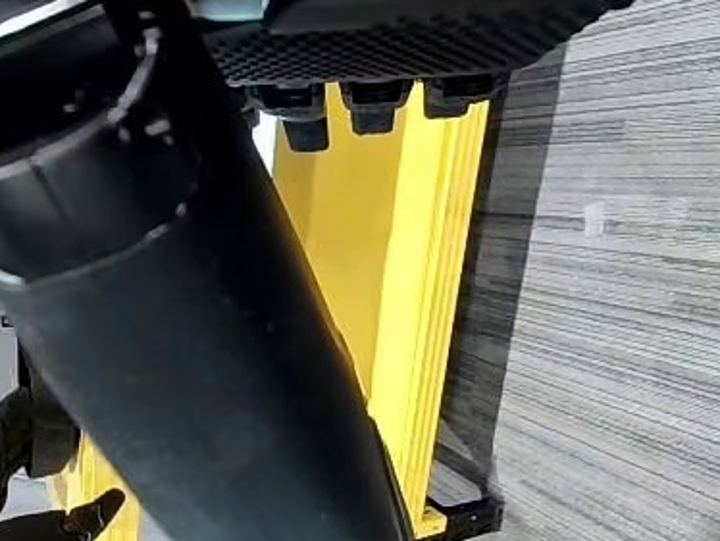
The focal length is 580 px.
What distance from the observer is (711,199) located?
0.670 m

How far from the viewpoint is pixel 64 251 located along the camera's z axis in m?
0.058

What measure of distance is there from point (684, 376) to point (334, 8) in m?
0.735

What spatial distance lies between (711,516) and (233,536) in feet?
2.415

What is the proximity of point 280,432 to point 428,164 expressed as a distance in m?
0.660

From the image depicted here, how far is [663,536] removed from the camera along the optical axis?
691 millimetres

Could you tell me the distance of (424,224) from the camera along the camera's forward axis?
0.716 metres

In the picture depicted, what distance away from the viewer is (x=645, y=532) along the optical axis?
706mm

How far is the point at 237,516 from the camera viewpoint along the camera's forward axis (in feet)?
0.259

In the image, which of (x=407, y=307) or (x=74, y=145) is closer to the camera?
(x=74, y=145)

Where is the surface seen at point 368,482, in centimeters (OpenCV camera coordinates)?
(0.1, 3.3, 9.0)

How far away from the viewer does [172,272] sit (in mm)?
62

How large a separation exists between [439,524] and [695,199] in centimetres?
52.4

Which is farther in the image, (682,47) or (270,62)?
(682,47)

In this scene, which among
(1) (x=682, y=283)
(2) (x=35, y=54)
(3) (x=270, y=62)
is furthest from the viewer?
(1) (x=682, y=283)

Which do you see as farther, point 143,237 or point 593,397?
point 593,397

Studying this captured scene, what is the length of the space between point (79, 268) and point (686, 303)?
740 millimetres

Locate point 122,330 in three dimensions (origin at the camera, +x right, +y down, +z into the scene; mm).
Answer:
(-27, 7, 63)

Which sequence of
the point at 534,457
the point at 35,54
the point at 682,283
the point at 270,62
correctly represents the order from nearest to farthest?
1. the point at 35,54
2. the point at 270,62
3. the point at 682,283
4. the point at 534,457

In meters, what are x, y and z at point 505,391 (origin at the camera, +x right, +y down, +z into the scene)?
(0.214, 0.179, 0.875)

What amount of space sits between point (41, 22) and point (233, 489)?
0.059 m

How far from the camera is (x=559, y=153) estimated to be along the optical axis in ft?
2.706

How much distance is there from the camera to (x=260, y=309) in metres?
0.069
